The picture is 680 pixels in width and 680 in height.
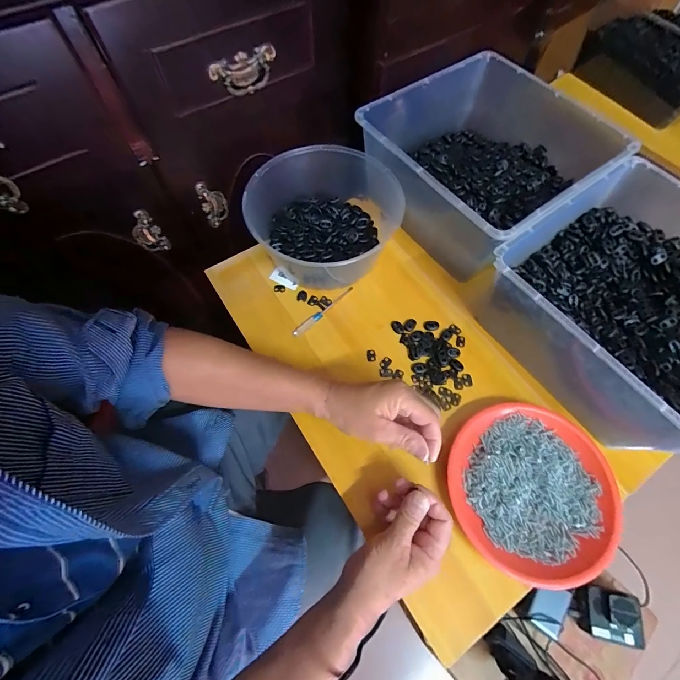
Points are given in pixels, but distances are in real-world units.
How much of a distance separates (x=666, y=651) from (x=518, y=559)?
2.585 ft

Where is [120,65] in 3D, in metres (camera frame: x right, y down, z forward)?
(-0.240, -0.301, 0.376)

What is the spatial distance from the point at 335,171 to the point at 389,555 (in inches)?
21.29

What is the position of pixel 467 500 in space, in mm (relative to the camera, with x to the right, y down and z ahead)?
(152, 191, 409)

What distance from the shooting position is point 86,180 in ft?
1.45

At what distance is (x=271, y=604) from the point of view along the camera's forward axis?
0.45 metres

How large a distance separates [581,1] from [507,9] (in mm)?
1106

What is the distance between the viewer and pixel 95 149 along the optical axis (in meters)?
0.42

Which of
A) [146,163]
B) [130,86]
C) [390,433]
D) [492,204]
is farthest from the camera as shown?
[492,204]

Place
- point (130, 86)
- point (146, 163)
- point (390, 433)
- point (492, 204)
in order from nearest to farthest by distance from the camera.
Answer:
point (390, 433) → point (130, 86) → point (146, 163) → point (492, 204)

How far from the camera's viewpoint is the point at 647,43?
71.4cm

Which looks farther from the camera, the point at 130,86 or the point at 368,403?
the point at 130,86

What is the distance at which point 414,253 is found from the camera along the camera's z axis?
21.68 inches

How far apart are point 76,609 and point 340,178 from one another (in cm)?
59.5

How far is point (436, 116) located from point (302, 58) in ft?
0.84

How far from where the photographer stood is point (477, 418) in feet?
1.44

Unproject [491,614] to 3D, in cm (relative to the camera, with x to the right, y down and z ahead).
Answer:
(16.5, 30.0, 37.5)

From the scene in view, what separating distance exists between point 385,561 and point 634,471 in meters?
0.35

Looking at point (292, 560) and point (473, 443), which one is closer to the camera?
point (473, 443)

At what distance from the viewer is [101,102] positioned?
0.40 metres

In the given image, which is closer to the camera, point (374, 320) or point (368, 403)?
point (368, 403)

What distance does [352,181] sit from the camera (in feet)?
1.92

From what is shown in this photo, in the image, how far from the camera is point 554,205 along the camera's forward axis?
0.43m
